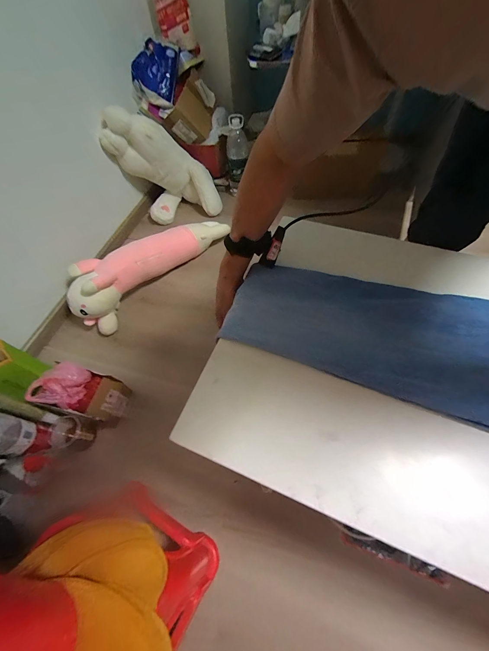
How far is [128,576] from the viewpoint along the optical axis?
377 mm

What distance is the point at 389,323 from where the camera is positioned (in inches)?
16.52

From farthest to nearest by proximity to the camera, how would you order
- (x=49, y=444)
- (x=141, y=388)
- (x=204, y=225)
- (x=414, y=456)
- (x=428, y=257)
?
1. (x=204, y=225)
2. (x=141, y=388)
3. (x=49, y=444)
4. (x=428, y=257)
5. (x=414, y=456)

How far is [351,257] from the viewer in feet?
1.774

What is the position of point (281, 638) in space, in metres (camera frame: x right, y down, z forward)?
(0.082, 0.689, 0.582)

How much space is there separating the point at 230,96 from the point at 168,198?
67.8 cm

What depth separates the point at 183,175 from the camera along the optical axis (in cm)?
125.6

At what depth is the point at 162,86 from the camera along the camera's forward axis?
3.852 feet

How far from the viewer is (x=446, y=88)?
226mm

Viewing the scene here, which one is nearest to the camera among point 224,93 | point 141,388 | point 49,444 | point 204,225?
point 49,444

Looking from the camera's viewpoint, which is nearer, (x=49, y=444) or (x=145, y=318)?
(x=49, y=444)

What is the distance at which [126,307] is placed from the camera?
41.23 inches

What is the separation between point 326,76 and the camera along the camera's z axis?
236mm

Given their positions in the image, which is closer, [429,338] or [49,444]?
[429,338]

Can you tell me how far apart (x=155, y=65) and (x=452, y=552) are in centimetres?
173.7

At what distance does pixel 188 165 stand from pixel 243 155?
26.8 cm

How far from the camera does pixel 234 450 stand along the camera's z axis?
35.2 cm

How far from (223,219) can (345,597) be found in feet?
4.601

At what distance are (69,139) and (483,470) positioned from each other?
1517 mm

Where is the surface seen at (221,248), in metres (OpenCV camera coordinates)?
(-0.100, -0.341, 1.167)

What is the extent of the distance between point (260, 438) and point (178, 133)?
4.566 feet

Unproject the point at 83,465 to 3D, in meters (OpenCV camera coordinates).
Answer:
(-0.454, 0.395, 0.748)

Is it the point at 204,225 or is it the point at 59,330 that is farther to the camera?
the point at 204,225
